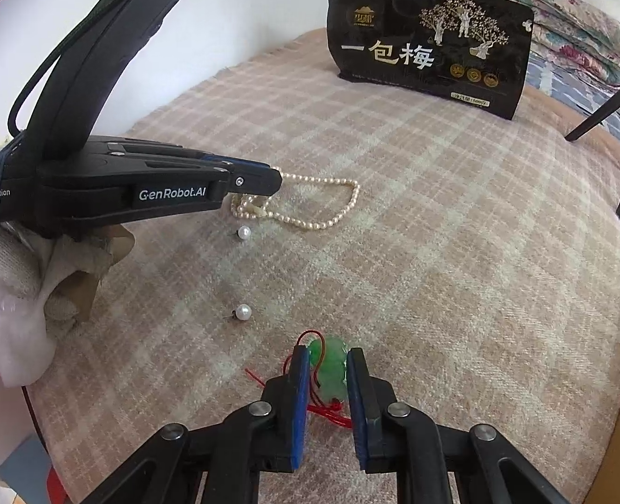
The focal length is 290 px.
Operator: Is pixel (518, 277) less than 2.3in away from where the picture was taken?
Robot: no
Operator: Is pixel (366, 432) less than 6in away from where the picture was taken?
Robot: yes
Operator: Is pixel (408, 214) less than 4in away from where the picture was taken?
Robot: no
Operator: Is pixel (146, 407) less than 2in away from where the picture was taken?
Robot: no
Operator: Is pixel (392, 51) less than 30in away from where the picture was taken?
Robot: yes
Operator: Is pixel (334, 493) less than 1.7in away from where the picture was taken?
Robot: no
